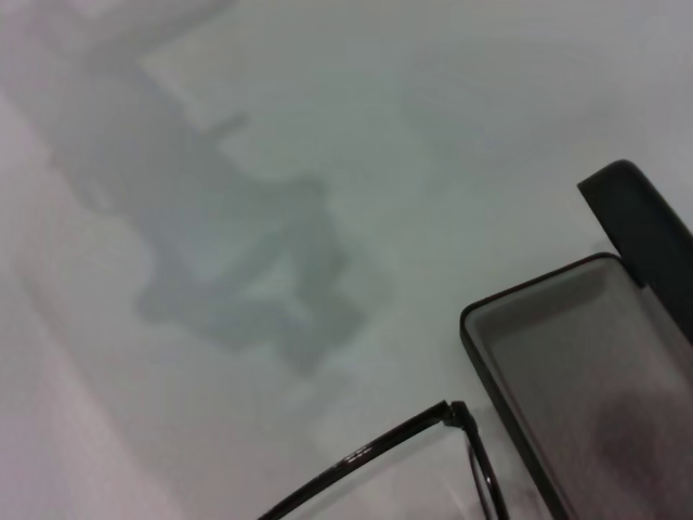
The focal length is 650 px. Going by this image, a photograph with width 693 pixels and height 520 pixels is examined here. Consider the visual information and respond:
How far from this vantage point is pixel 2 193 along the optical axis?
0.334 metres

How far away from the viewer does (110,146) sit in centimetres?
34.2

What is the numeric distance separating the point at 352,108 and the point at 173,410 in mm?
173

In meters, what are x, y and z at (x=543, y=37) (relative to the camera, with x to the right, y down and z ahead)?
(0.101, -0.120, 0.352)

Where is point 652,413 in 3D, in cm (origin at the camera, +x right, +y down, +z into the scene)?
(10.5, 5.3, 23.3)

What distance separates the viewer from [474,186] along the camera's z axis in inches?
12.23

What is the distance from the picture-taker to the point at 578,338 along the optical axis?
0.248 metres

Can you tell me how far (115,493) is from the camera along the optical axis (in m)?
0.256

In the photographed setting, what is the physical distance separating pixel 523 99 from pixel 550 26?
0.053 meters

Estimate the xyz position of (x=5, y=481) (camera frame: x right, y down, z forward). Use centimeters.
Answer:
(-13.8, 8.7, 26.2)

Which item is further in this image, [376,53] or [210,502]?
[376,53]

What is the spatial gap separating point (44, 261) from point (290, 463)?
0.154 meters

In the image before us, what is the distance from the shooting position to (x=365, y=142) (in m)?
0.330

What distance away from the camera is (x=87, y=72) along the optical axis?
37.1cm

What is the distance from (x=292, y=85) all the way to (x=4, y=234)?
16.2 cm

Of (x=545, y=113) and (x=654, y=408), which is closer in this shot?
(x=654, y=408)

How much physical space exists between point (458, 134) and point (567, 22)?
0.095 meters

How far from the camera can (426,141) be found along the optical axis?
0.327 meters

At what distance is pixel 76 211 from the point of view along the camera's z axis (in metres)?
0.324

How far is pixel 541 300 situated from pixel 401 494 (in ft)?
0.301

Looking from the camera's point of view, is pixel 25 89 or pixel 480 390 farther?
pixel 25 89
